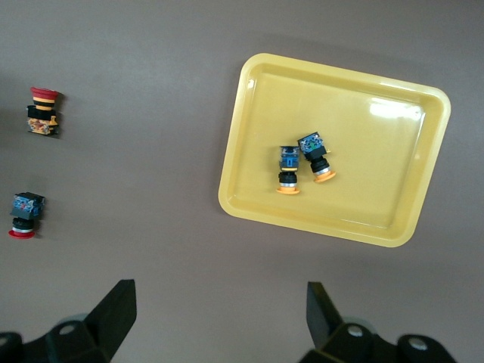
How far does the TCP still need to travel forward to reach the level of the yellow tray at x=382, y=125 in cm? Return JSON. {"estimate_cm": 33.5}
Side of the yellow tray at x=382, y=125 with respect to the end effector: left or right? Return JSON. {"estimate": "right"}
